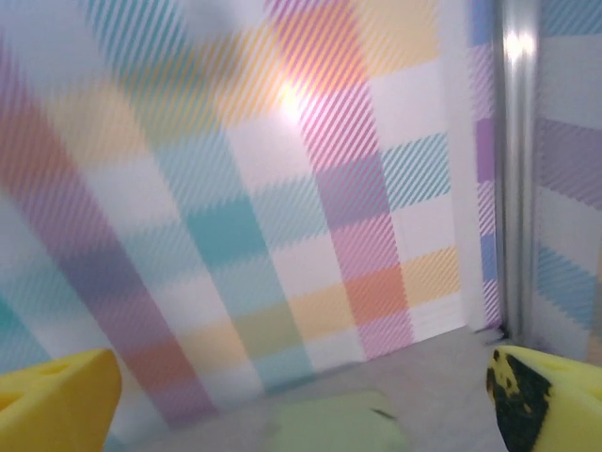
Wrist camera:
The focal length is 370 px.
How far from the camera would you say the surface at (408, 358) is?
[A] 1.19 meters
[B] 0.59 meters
B
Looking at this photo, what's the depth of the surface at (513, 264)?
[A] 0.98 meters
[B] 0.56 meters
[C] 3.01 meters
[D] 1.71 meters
B
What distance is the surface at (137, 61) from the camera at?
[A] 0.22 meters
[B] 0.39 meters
B
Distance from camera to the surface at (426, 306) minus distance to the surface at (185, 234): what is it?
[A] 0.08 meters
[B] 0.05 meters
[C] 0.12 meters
C
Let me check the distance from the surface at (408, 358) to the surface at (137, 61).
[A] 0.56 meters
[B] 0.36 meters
A
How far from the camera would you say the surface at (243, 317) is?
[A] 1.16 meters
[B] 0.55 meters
B
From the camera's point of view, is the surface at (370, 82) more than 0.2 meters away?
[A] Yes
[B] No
A
